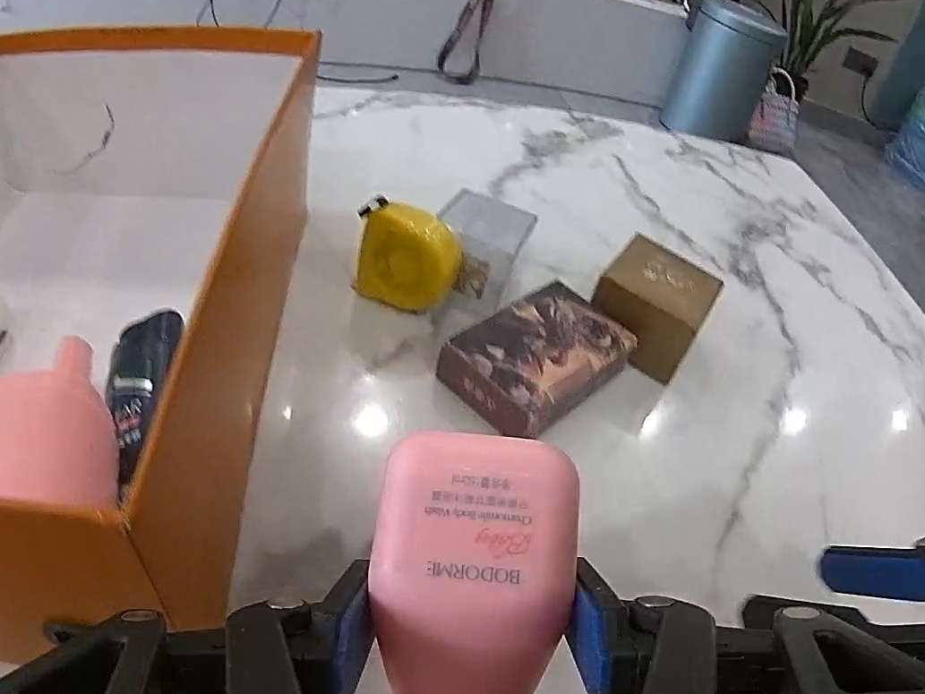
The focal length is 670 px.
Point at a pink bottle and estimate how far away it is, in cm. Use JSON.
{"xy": [475, 539], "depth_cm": 12.8}
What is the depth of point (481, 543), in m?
0.127
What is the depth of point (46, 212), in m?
0.338
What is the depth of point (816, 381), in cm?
39.1
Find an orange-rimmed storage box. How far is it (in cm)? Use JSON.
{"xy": [97, 175], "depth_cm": 34.4}
